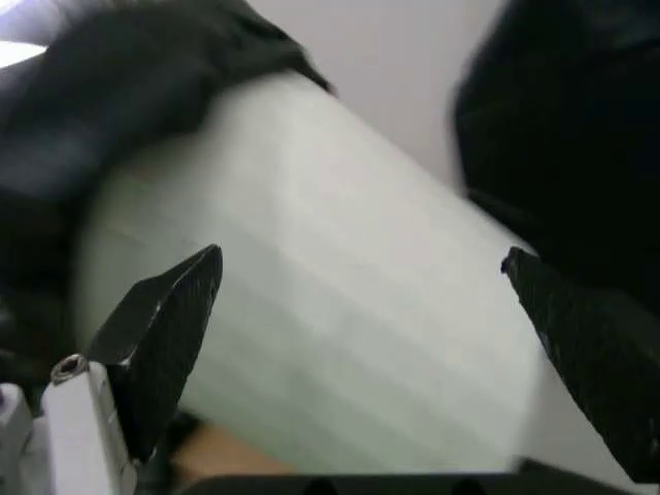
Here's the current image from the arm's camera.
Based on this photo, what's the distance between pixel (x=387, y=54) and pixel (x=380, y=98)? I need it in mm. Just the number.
43

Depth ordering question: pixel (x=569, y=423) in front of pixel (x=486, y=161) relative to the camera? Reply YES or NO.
NO

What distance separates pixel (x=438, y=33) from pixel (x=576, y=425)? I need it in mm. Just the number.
399

